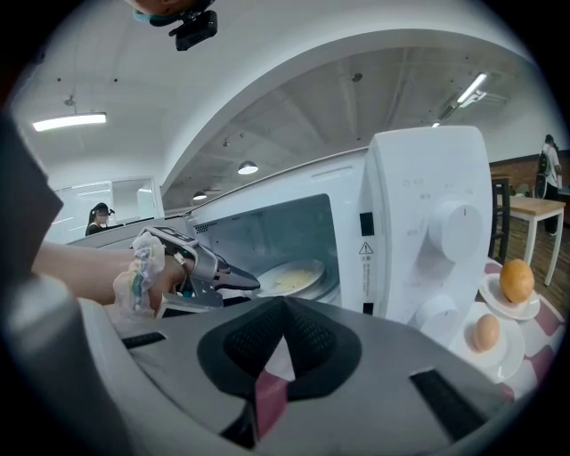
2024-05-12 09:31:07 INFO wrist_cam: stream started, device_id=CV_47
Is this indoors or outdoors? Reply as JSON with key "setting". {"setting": "indoors"}
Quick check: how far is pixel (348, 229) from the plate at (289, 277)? 197 millimeters.
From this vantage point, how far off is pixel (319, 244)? 410 millimeters.
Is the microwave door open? Yes, the microwave door is open.
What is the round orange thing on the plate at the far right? An orange-colored fruit
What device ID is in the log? The device ID in the log is CV_47.
